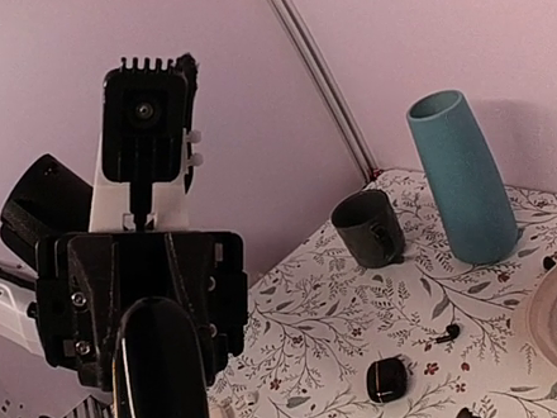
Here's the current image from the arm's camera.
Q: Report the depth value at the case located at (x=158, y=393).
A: roughly 9.6 centimeters
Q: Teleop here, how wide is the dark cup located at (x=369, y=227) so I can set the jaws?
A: roughly 8.3 centimeters
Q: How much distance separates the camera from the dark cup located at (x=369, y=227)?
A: roughly 58.1 centimeters
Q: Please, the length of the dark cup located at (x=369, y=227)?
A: roughly 11.7 centimeters
